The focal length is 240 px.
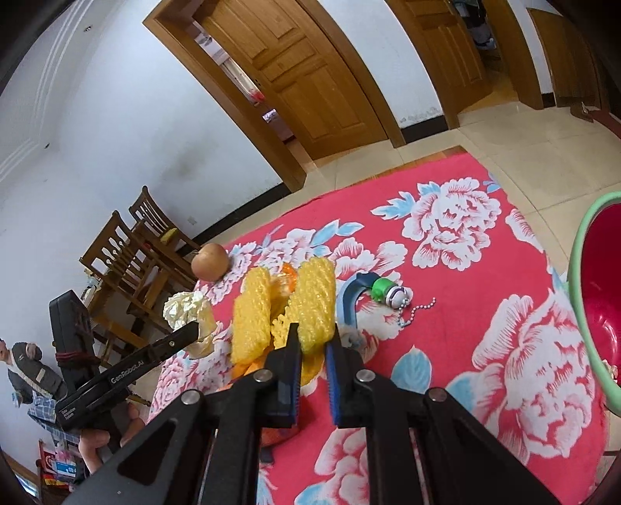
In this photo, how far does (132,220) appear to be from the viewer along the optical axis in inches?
84.91

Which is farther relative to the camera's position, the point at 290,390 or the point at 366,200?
the point at 366,200

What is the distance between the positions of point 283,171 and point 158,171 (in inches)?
47.12

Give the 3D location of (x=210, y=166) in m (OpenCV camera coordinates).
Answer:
(-0.839, -0.864, 1.720)

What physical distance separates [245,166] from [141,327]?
2.06 m

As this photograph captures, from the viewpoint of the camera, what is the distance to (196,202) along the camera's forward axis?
6.624 feet

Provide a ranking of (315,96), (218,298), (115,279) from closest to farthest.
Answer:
(218,298), (115,279), (315,96)

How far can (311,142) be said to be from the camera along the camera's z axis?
76.16 inches

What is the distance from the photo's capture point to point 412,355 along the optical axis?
15.9 centimetres

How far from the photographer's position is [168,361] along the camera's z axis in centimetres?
35.0

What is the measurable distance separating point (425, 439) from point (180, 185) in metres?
2.35

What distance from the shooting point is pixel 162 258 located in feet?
4.92

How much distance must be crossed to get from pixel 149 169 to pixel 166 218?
21.43 inches

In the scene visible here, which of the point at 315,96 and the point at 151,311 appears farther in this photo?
the point at 315,96

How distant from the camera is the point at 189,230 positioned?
232.5 centimetres

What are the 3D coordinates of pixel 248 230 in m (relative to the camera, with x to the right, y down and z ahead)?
(-0.521, -0.335, 1.934)

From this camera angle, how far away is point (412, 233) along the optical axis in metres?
0.23
